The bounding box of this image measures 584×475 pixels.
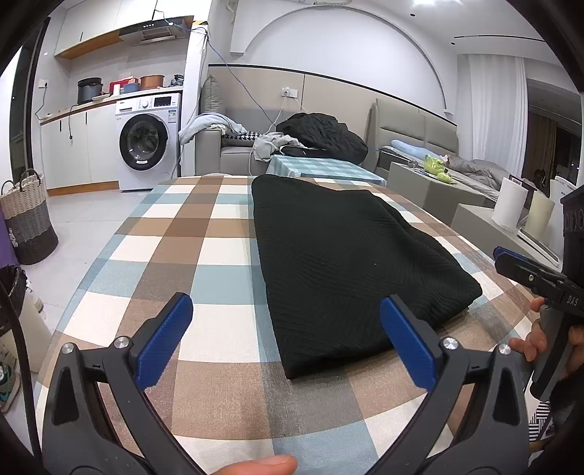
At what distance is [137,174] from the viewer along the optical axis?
5.608ft

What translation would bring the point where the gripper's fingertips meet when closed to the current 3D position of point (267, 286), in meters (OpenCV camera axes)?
(-0.015, 0.023, 0.090)

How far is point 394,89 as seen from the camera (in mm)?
2624

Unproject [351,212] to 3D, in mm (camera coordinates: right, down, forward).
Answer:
(126, -32, 397)

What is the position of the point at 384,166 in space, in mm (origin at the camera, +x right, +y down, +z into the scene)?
(1395, -870, 2778)

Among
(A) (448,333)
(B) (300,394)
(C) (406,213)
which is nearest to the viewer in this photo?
(B) (300,394)

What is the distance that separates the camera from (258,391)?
0.456 feet

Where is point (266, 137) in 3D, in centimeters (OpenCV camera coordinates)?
(-13.0, -73.6, 169.4)

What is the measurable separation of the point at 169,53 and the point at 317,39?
1.825m

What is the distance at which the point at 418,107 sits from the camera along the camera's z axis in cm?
285.1

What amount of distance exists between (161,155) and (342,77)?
7.901 feet

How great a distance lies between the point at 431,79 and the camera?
265.2cm

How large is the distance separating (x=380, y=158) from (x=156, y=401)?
327.6cm

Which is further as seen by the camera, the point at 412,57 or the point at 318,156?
the point at 412,57

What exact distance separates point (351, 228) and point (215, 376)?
27.8cm

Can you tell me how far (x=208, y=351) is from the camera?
0.165 meters

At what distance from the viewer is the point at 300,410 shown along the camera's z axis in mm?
126

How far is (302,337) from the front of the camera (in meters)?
0.168

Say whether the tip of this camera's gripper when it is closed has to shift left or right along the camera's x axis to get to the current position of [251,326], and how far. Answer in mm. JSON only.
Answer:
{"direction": "left", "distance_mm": 29}

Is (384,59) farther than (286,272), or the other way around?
(384,59)

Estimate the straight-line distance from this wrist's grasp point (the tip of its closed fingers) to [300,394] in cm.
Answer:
9.4

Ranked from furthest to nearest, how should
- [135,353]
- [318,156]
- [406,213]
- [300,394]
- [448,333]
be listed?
1. [318,156]
2. [406,213]
3. [448,333]
4. [300,394]
5. [135,353]

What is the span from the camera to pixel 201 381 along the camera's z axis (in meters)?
0.138

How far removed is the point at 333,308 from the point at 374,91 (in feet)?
11.122

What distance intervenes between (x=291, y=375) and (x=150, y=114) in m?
2.054

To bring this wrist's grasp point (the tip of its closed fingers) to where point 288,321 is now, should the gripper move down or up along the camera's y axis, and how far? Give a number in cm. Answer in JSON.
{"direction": "down", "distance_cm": 4.5}
